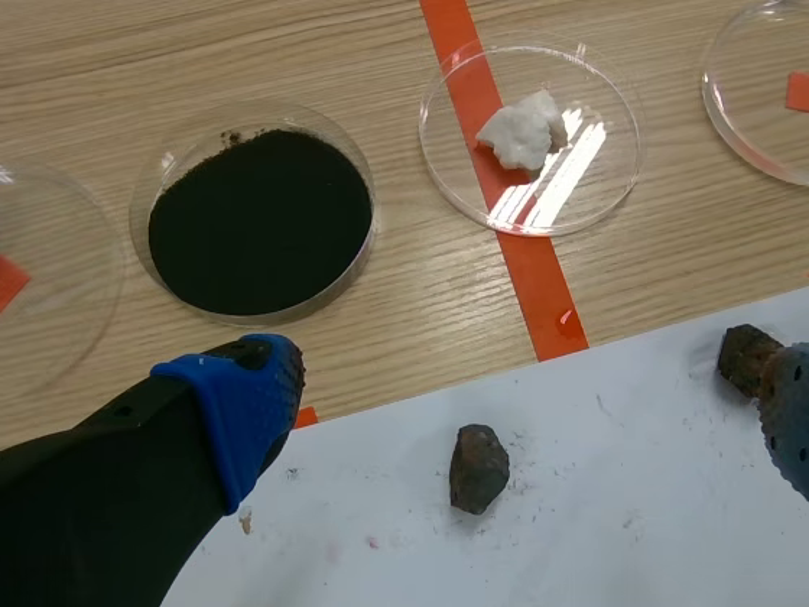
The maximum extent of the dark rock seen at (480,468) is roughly 2.9cm.
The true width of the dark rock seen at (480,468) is 1.9cm.
